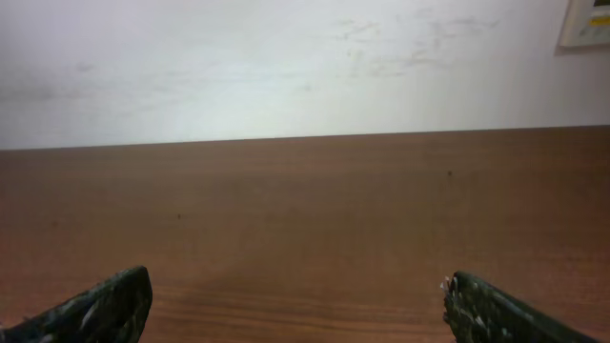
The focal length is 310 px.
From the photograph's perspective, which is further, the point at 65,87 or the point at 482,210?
the point at 65,87

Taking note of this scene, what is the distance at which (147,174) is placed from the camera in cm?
56.0

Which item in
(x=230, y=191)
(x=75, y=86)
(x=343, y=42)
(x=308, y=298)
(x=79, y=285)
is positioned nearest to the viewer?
(x=308, y=298)

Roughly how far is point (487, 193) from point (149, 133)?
657 millimetres

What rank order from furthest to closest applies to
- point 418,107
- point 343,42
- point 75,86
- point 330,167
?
point 75,86 > point 418,107 > point 343,42 > point 330,167

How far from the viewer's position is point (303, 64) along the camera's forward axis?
57.4 centimetres

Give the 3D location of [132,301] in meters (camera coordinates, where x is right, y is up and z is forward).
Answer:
(-0.047, -0.036, 0.084)

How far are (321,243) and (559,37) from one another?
0.52 metres

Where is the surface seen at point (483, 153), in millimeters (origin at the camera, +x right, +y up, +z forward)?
(295, 27, 501)

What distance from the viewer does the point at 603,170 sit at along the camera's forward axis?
1.397 ft

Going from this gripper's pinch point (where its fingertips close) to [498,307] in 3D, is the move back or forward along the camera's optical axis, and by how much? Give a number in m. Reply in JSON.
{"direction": "back", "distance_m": 0.023}

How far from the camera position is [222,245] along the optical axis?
0.37m

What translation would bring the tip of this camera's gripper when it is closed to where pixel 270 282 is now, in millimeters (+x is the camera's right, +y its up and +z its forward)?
(-32, -79, 220)

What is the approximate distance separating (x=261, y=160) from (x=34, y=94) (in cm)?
54.6

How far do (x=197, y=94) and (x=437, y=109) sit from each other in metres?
0.47

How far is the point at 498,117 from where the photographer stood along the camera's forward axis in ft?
1.89

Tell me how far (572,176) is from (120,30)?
2.581 feet

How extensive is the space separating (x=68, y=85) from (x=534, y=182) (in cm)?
87.2

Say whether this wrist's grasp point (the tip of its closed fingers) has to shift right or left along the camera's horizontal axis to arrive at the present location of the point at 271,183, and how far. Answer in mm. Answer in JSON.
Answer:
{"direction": "left", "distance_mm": 49}

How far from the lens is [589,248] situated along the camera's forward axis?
310 mm

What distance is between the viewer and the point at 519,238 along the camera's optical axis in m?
0.33

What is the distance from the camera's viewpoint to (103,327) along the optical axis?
0.07 meters

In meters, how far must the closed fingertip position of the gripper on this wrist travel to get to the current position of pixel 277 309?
0.21

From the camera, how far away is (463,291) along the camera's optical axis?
0.281 ft

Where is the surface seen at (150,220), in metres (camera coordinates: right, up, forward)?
(-0.213, -0.070, 0.432)
